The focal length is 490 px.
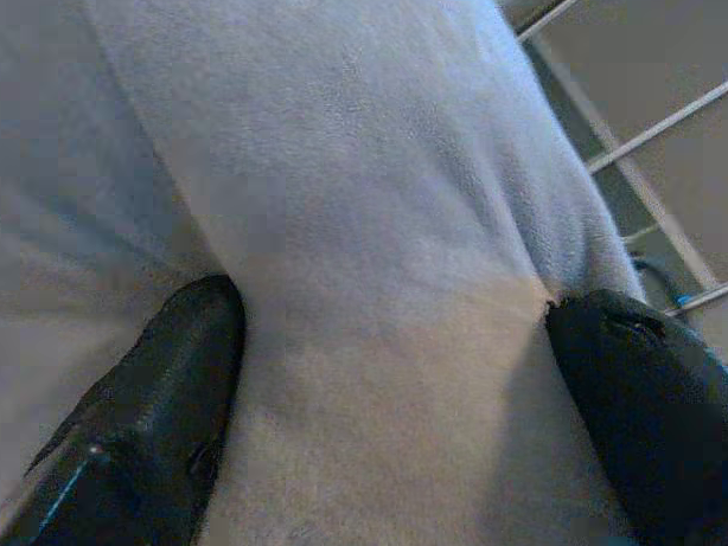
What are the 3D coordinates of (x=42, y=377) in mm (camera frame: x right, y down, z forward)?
(-64, 21, 95)

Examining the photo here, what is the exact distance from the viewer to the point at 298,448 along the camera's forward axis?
0.075m

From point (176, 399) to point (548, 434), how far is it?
5.8 cm

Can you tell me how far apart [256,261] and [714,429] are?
0.228 ft

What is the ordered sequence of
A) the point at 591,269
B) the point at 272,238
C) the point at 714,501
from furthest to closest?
the point at 591,269
the point at 272,238
the point at 714,501

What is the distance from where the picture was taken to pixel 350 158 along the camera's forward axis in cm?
8.1

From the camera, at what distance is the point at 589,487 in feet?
0.244

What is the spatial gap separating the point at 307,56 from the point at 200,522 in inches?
2.91

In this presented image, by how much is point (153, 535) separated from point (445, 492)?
0.040 m

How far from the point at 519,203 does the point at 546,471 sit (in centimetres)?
5.0

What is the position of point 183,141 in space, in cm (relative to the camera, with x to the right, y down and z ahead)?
(-2.9, -2.1, 7.9)

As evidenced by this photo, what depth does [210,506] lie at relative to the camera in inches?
2.81

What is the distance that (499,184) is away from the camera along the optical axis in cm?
9.5

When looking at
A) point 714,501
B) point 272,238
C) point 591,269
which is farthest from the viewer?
point 591,269

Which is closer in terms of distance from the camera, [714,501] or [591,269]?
[714,501]

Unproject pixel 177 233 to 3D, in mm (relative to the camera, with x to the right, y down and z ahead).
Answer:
(-34, -7, 88)

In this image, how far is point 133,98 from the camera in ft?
0.255

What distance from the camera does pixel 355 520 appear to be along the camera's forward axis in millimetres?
69

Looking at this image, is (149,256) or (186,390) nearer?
(186,390)

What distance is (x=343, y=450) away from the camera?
74 millimetres

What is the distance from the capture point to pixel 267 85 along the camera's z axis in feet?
0.252

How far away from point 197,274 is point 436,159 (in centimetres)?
4.9
